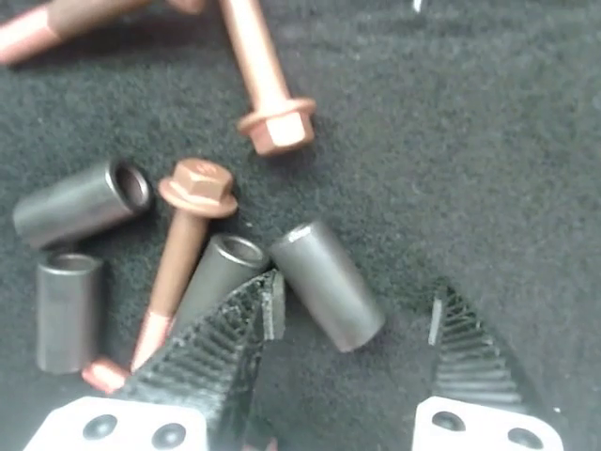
From the lens, pixel (272, 130) is about 11.6 cm away.
Of pixel (196, 16) and pixel (148, 248), the one with the larger depth is pixel (148, 248).
Pixel (103, 110) lies at roughly 14.5 cm from the camera.
